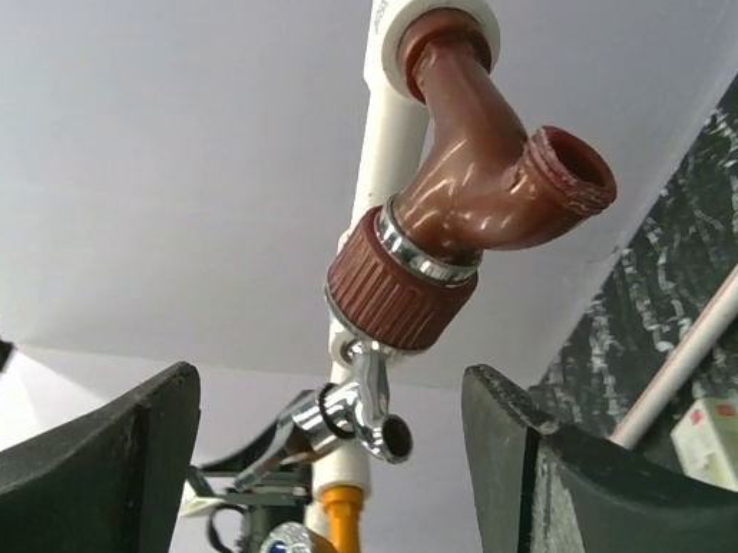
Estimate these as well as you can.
| the dark reddish-brown faucet left/right from fingers (cm; count right as positive) | +4 |
